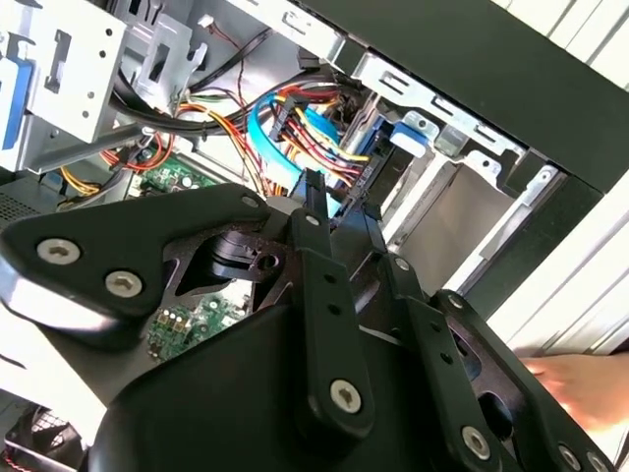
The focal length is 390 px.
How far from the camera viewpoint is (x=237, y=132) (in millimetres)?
281

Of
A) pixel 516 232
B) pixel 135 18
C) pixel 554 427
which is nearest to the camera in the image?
pixel 554 427

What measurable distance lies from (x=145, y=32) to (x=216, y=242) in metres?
0.285

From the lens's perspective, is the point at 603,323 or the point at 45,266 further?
the point at 603,323

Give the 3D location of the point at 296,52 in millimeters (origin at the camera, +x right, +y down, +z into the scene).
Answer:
(-13, -146, 313)

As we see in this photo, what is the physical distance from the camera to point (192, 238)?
9.0cm

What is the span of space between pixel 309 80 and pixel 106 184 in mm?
213

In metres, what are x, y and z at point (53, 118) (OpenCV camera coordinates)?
(-0.128, -0.057, 0.190)

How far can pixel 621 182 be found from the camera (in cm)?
33.4

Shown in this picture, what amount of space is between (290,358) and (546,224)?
6.03 inches

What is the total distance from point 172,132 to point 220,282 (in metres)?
0.206

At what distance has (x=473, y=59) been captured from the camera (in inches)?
6.03

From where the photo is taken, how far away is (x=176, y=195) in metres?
0.098

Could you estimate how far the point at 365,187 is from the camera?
7.67 inches

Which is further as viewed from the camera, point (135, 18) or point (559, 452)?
point (135, 18)

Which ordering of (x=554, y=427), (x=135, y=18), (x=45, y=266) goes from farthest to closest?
1. (x=135, y=18)
2. (x=554, y=427)
3. (x=45, y=266)

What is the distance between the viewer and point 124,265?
71mm

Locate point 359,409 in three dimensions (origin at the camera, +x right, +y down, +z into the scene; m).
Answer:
(0.008, 0.029, 0.064)

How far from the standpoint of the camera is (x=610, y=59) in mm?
300

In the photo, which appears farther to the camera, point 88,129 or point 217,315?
point 217,315

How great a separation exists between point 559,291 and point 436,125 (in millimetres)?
290

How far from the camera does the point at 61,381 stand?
0.065 metres

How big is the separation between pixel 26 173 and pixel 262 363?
414 millimetres
